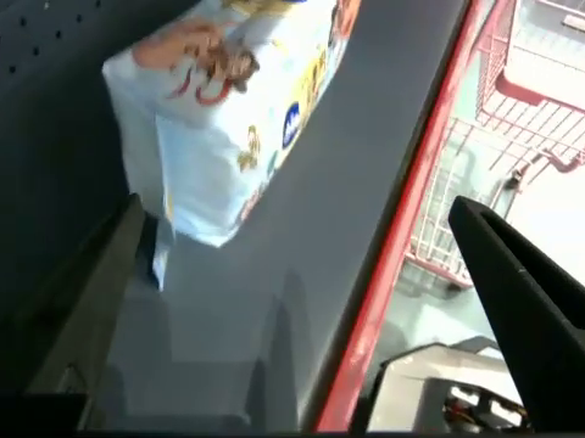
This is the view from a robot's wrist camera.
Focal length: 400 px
Question: From where the camera sits, does the surface at 20,178 lie nearer than the surface at 221,119?
(A) Yes
(B) No
Answer: B

Question: Does the gap between the lens and the cartoon-printed pack @ 245,110 exceed 7.1 cm?
(A) Yes
(B) No
Answer: A

Question: Where along the depth axis is the surface at 257,181, counting from the camera?
(A) 22.7 cm
(B) 15.1 cm
(C) 10.0 cm
(D) 6.7 cm
Answer: A

Question: The surface at 407,183 vs the surface at 241,161, which is nearer the lens?
(A) the surface at 241,161
(B) the surface at 407,183
Answer: A

